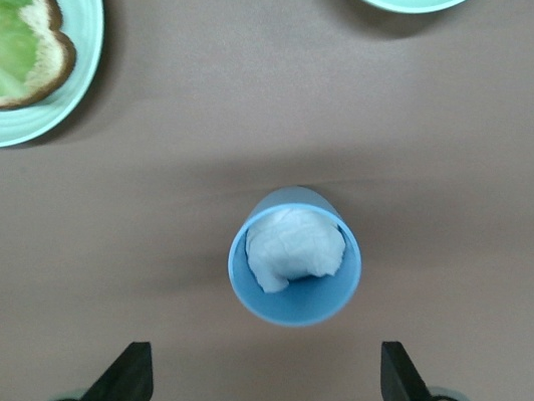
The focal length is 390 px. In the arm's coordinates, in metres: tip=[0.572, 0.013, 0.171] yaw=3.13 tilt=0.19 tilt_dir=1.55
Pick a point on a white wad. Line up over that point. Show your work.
White wad: pixel (293, 249)
Going straight down, the gripper lands at: (276, 255)
Gap right in the picture ≈ 0.012 m
Gap up in the picture ≈ 0.003 m
Picture right, in the arm's axes = (cos(yaw), sin(yaw)) = (cos(3.13), sin(3.13)) = (-1.000, 0.012)
Picture up, in the arm's axes = (-sin(yaw), cos(yaw)) = (-0.012, -1.000)
Move = gap right × picture right + gap up × picture up = 0.012 × (-1.000, 0.012) + 0.003 × (-0.012, -1.000) = (-0.012, -0.003) m
Goal = tip + move = (0.572, 0.013) + (-0.012, -0.003) = (0.560, 0.010) m
Distance to move = √((-0.012)² + (-0.003)²) = 0.012 m
Lined up already (within 0.02 m)? 0.012 < 0.02, so yes
